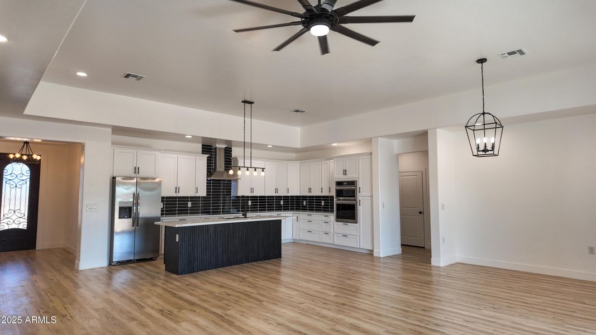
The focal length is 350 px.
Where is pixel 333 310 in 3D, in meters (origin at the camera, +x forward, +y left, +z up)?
(3.96, -0.40, -1.61)

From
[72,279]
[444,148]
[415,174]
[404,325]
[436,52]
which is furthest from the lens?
[415,174]

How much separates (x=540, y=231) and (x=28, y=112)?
27.5 feet

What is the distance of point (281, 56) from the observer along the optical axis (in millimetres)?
4566

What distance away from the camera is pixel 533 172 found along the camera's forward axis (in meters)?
5.93

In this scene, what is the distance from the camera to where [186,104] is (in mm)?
6938

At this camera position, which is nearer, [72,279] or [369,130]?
[72,279]

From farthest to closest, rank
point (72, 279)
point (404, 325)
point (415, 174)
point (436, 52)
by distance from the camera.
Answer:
point (415, 174) → point (72, 279) → point (436, 52) → point (404, 325)

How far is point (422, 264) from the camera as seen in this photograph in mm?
6633

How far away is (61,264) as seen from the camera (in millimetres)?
6645

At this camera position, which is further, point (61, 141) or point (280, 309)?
point (61, 141)

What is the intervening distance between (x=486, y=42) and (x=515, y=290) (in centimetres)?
328

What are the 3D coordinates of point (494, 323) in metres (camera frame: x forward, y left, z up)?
(3.54, -1.98, -1.57)

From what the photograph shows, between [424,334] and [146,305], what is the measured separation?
3.09m

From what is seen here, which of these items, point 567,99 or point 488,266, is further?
point 488,266

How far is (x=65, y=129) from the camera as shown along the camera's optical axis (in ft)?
20.1

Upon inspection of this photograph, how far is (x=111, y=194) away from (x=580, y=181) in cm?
807

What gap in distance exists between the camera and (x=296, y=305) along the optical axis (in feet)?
13.7

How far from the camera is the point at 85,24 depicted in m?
3.66

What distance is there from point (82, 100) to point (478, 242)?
743 cm

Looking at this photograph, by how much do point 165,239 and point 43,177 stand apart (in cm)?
470

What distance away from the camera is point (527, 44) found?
4.22 meters

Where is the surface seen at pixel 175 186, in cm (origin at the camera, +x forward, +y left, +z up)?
(779, 270, -41)
